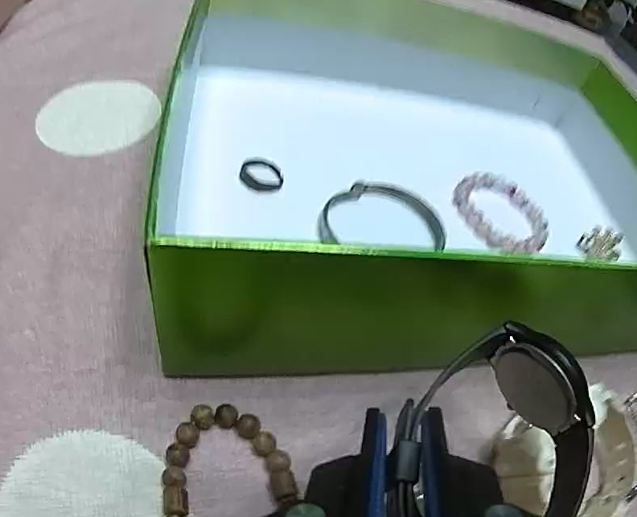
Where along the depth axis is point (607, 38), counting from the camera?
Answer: about 224.7 centimeters
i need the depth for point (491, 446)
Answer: about 17.4 centimeters
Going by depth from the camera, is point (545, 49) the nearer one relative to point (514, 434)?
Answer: no
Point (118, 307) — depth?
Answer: about 18.0 centimeters
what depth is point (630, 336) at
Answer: about 20.1 centimeters
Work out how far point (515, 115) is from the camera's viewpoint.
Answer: about 34.0 centimeters
